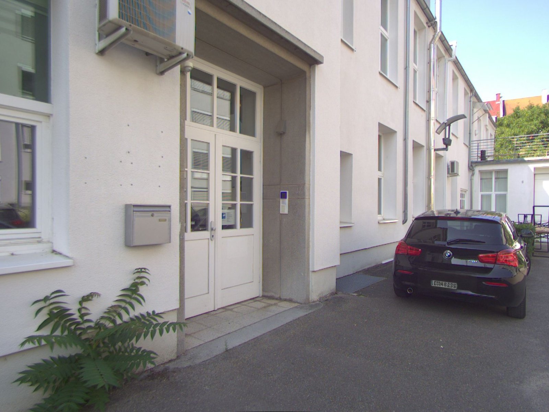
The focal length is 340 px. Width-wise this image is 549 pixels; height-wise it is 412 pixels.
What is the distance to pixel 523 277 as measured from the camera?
6.85 m

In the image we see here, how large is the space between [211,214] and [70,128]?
231 centimetres

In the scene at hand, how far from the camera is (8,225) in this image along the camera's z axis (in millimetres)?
2482

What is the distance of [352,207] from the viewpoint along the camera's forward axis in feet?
24.3

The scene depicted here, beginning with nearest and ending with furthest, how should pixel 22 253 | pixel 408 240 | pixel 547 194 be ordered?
pixel 22 253 → pixel 408 240 → pixel 547 194

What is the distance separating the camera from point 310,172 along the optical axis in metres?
5.03

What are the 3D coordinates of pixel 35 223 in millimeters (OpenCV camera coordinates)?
(-1842, 131, 2618)

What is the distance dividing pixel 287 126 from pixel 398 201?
19.4ft

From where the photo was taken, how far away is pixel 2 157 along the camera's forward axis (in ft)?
8.11

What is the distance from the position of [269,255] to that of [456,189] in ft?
47.3

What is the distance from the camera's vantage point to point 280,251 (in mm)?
5225

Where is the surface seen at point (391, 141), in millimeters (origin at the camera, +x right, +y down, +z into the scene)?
(3303, -1749, 9491)

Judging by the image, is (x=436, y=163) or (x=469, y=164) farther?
(x=469, y=164)

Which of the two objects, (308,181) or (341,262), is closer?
(308,181)

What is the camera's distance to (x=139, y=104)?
2856 millimetres

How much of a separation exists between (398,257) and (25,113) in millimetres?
4661

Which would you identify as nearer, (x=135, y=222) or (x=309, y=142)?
(x=135, y=222)

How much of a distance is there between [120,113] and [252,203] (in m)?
2.81

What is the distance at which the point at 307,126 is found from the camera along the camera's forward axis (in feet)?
16.5

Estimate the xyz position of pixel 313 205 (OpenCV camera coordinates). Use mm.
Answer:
(585, -5, 5053)

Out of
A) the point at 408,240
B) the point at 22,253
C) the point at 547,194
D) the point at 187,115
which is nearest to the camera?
the point at 22,253

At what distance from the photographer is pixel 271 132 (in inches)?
207

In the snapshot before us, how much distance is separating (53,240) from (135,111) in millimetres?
1154
